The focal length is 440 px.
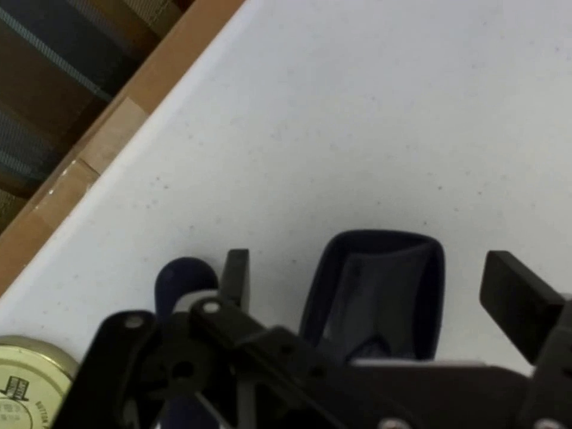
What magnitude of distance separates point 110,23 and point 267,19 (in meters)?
0.10

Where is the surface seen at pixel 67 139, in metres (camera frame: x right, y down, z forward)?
(-0.116, -0.040, 0.232)

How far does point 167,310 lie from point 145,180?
0.172 feet

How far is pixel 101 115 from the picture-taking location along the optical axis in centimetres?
21.2

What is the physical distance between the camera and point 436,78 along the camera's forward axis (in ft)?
0.57

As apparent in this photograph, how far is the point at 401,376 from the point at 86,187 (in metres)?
0.17

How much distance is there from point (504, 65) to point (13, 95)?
0.750ft

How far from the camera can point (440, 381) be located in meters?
0.09

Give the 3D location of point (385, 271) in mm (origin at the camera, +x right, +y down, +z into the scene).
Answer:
(41, 24, 180)

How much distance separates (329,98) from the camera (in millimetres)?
173

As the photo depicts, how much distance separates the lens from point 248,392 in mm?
94

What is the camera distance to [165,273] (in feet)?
0.56

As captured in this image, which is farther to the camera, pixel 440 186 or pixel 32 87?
pixel 32 87

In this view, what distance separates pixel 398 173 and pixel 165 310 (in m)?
0.11

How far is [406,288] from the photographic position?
18.1 centimetres

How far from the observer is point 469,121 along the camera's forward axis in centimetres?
17.7

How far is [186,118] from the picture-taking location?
17.3 centimetres

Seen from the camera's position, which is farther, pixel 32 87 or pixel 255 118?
pixel 32 87

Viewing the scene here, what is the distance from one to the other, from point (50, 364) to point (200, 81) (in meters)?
0.13

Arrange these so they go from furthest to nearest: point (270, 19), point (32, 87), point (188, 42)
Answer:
1. point (32, 87)
2. point (188, 42)
3. point (270, 19)

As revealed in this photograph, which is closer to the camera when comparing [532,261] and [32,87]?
[532,261]

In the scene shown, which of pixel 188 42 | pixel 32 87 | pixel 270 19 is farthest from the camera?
pixel 32 87

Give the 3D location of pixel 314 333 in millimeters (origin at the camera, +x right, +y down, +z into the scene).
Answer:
(12, 50, 182)
